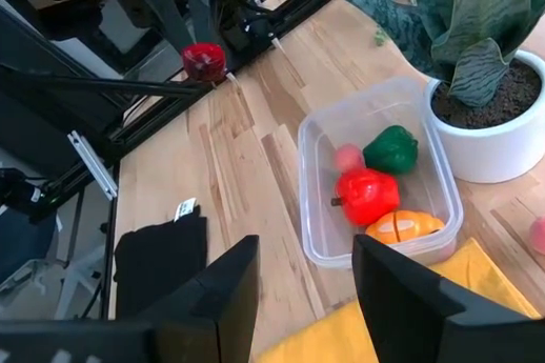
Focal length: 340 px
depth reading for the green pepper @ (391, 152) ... 13.3in
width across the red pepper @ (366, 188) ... 2.2in
